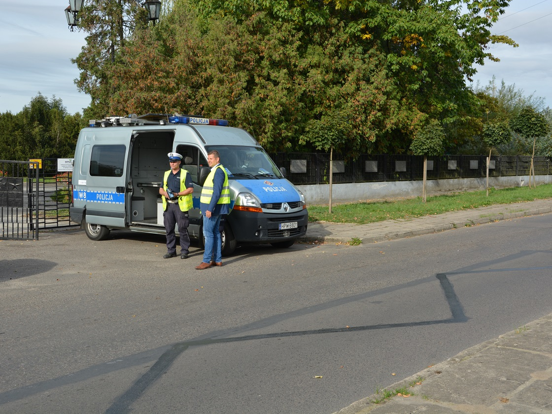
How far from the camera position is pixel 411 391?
416 cm

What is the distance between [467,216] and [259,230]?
903 cm

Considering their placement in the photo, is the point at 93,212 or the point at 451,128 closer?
the point at 93,212

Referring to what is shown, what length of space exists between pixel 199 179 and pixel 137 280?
8.09ft

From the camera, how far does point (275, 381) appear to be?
4.65m

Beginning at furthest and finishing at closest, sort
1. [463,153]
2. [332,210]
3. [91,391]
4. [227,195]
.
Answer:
[463,153] → [332,210] → [227,195] → [91,391]

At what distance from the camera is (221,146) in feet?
38.8

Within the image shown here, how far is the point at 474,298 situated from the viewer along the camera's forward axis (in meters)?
7.44

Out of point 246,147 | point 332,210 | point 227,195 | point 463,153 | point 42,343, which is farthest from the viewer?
point 463,153

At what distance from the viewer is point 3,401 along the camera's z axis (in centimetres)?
429

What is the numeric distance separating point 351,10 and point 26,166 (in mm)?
14744

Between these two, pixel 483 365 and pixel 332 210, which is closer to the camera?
pixel 483 365

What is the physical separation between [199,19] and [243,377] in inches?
897

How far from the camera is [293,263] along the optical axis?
10.3 meters

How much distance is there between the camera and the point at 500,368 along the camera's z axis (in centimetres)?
461

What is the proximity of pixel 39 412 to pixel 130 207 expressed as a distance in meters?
8.64

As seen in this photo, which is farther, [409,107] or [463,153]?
[463,153]

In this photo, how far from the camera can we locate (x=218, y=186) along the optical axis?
32.8 feet

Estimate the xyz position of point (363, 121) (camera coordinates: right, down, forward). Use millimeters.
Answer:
(3410, -3336, 23002)

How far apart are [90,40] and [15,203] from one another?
39.7 ft

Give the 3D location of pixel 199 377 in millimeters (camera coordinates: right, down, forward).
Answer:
(-621, 1384, 4749)

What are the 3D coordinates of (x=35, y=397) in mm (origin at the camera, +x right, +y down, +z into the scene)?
(-1797, 1425, 4356)

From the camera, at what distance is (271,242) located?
1132 cm
